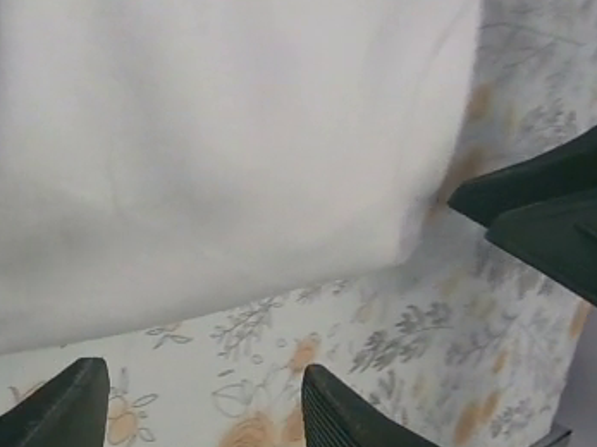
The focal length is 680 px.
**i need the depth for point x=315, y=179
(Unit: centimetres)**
23.2 centimetres.

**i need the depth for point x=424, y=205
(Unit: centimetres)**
31.5 centimetres.

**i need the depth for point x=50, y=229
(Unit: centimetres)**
16.4 centimetres.

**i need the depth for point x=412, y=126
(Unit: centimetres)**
27.7 centimetres.

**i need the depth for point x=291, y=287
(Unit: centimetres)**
25.5 centimetres.

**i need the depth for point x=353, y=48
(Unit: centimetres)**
23.2 centimetres.

